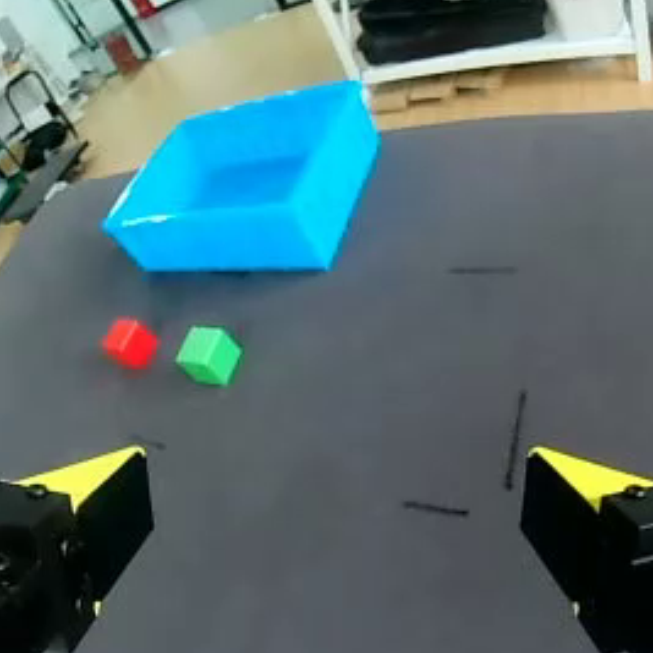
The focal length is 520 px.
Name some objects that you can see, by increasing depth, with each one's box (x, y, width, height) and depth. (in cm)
1. green cube: [176, 325, 66, 61]; 35.1 cm
2. red cube: [103, 318, 56, 51]; 40.0 cm
3. blue plastic bin: [103, 81, 276, 190]; 51.1 cm
4. white metal shelf: [362, 27, 276, 59]; 157.8 cm
5. cardboard box: [408, 76, 47, 29]; 186.0 cm
6. cardboard box: [369, 86, 39, 27]; 196.9 cm

